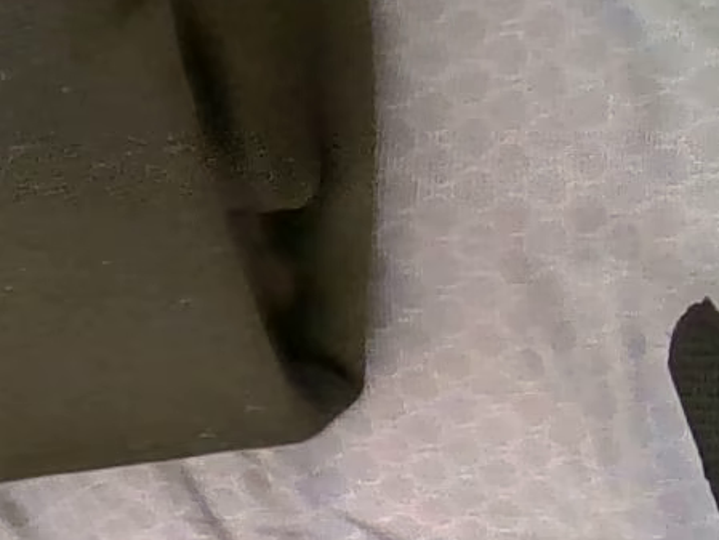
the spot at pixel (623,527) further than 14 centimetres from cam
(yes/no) Yes.
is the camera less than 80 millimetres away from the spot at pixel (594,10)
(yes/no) No.
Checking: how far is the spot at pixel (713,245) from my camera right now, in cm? Approximately 19.6 centimetres.
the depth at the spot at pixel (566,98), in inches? Approximately 7.5 inches.
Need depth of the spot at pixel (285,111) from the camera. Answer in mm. Approximately 173 millimetres.
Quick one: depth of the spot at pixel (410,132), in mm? Approximately 193 millimetres.
